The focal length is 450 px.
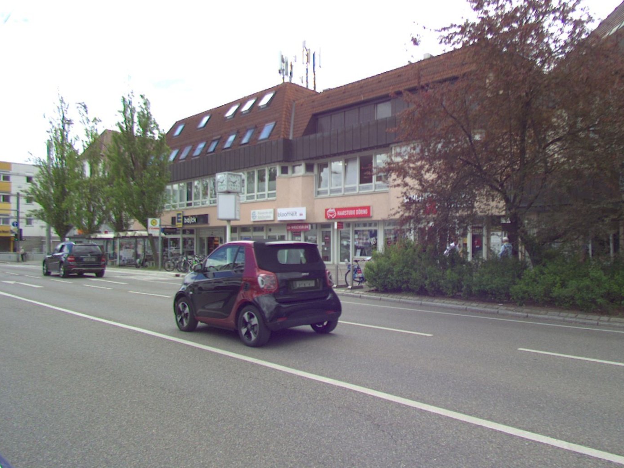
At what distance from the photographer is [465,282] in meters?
12.7

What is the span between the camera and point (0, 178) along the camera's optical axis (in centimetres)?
7651

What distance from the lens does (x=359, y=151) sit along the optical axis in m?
26.9

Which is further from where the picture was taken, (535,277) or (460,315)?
(535,277)

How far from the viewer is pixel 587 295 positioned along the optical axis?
912 centimetres

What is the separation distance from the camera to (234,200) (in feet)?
79.4

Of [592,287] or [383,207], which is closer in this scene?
[592,287]

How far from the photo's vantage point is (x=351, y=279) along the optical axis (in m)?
6.13

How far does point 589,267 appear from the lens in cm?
1005

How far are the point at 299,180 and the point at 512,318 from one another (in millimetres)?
21983

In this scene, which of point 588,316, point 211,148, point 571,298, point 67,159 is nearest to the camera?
point 588,316

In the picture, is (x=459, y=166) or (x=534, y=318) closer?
(x=534, y=318)

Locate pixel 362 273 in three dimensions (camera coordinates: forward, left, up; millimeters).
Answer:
(6189, -705, -529)

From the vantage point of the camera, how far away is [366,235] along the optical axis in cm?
2785

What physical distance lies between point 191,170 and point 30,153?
20.3 m

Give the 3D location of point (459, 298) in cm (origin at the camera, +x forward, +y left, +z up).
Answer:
(1196, -402, -172)

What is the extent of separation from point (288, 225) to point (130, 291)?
16.1 metres

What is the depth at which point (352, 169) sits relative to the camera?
1101 inches

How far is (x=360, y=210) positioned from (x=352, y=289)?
21003 millimetres

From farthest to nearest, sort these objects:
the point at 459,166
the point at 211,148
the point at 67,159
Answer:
the point at 67,159
the point at 211,148
the point at 459,166

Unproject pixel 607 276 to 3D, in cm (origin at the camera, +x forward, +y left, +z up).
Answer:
(871, -605, -84)

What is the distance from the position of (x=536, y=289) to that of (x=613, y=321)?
2021 mm

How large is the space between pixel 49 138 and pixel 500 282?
1970 inches
